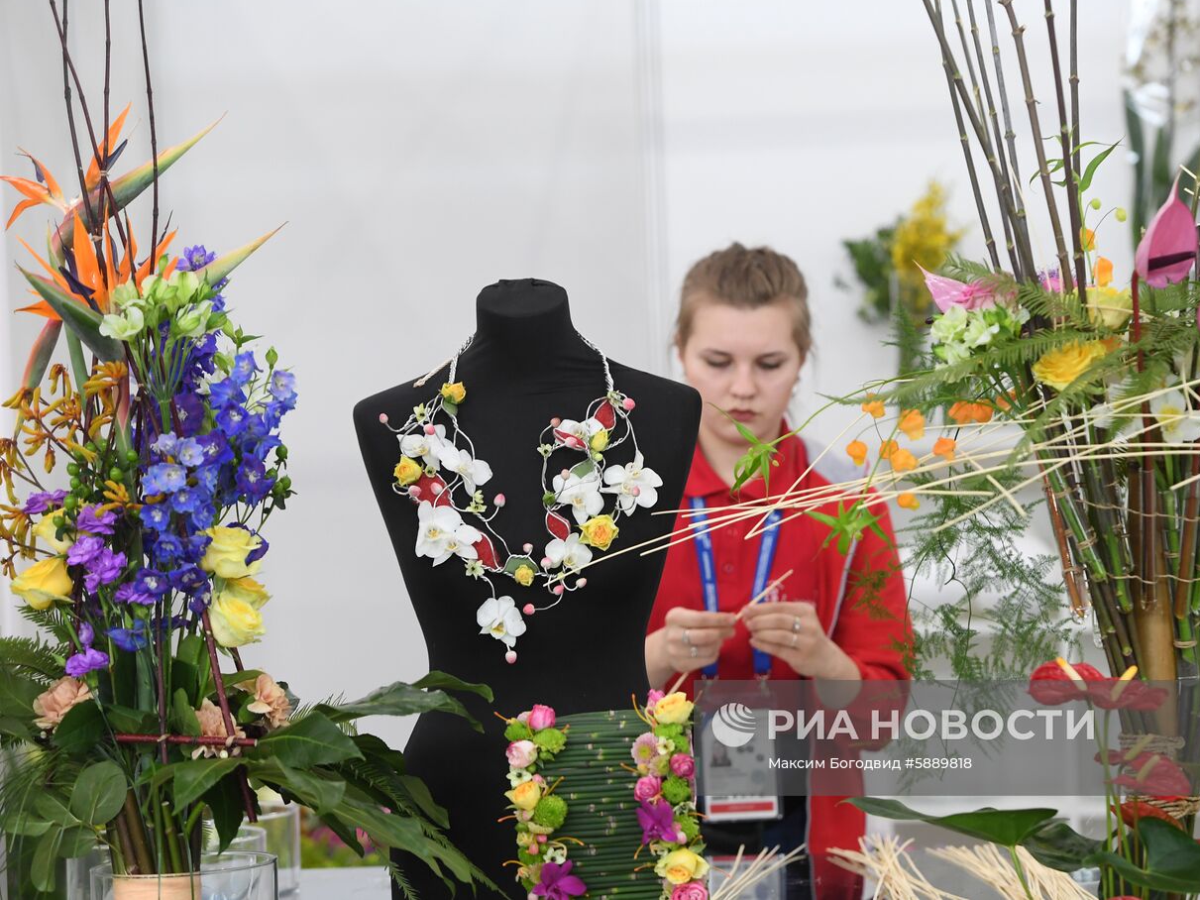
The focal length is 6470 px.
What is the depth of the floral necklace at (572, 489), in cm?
603.1
